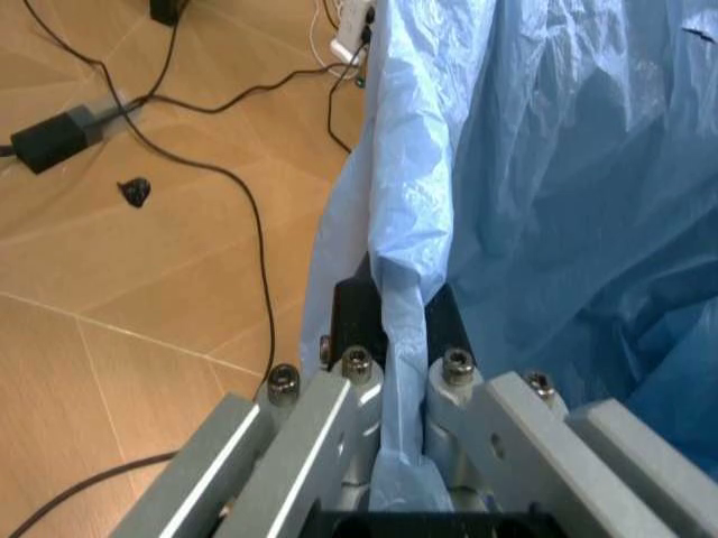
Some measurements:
Point (321,80) sits deeper in the scene than point (396,169), by 94.6cm.
The z-distance from the camera to point (562,84) is 17.0cm.
Point (21,189) lies at roughly 61.2cm from the camera.
Straight-line distance, point (396,169) to point (21,189): 77.7cm.
Between point (38,189) and point (407,131), the nearer to the camera turns out to be point (407,131).
From point (394,183) to point (562,84) it is 11.4cm.
The segment joining point (407,131) and point (38,189) has a length of 76.8cm.
Point (394,183) appears at a camera distance of 10.8cm.
